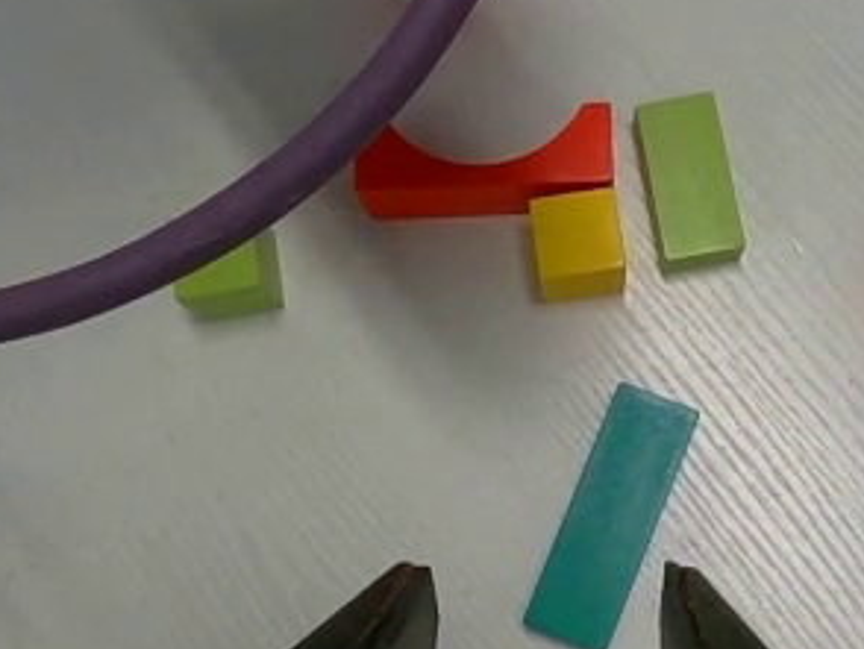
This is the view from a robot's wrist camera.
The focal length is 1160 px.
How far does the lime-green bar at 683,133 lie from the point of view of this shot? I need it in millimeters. Looks like 345 mm.
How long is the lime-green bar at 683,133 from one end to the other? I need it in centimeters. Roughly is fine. Around 5 cm long.
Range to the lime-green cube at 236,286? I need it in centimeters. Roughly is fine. 33 cm from the camera.
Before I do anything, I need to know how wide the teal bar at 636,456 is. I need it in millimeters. It's about 25 mm across.
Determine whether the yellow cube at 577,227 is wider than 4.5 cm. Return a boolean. false
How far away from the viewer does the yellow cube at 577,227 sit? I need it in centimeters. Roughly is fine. Its depth is about 33 cm.
